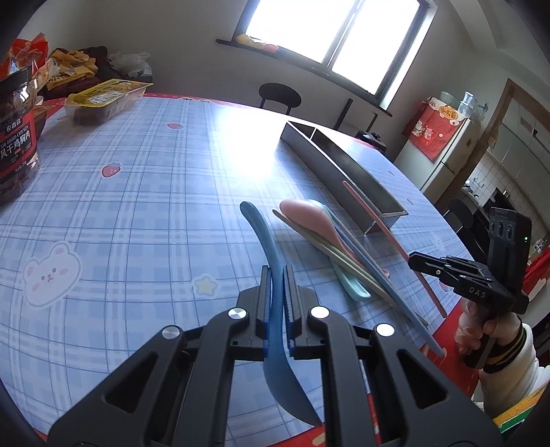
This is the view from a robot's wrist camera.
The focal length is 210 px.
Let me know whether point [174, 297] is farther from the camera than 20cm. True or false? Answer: False.
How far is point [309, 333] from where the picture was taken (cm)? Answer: 7.2cm.
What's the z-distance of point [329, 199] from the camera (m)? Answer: 0.303m.
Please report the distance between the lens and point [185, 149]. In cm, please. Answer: 26.6cm.
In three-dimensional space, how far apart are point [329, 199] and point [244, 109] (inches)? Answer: 14.0in.
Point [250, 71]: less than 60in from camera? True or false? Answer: True.
